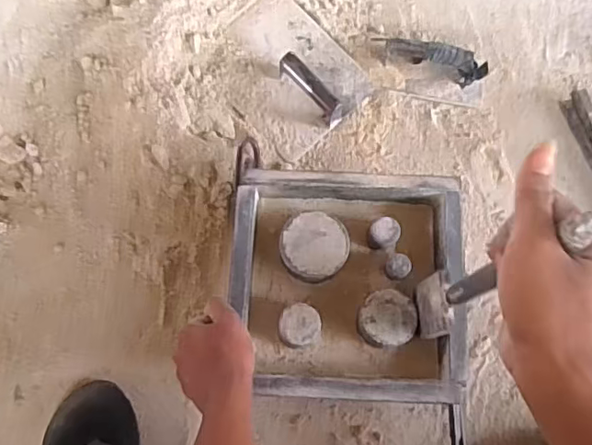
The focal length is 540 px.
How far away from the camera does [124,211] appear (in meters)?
0.70

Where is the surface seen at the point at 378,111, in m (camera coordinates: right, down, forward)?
(0.113, -0.152, 0.743)

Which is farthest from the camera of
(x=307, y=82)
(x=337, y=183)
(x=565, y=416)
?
(x=307, y=82)

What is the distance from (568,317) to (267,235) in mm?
373

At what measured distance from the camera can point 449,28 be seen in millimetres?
792

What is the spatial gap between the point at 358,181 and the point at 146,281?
296 millimetres

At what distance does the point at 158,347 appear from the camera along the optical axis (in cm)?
65.9

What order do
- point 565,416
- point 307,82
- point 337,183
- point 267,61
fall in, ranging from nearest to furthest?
point 565,416
point 337,183
point 307,82
point 267,61

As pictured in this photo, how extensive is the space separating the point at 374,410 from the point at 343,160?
0.32m

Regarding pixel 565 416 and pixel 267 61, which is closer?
pixel 565 416

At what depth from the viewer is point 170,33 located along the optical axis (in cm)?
70.8

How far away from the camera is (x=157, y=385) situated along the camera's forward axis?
647 millimetres

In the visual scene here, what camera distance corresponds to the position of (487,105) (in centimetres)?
75.9

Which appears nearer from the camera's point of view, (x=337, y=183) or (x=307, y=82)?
(x=337, y=183)

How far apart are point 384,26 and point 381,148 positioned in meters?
0.19

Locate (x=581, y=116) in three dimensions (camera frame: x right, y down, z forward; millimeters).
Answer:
(388, -144, 736)

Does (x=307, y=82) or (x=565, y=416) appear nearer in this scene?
(x=565, y=416)

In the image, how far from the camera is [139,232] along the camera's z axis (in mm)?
697

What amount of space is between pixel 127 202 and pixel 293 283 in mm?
258

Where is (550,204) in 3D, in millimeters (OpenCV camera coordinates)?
(146, -10, 310)

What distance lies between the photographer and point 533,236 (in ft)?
0.97

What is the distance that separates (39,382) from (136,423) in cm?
12.7

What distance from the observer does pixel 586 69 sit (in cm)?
77.0
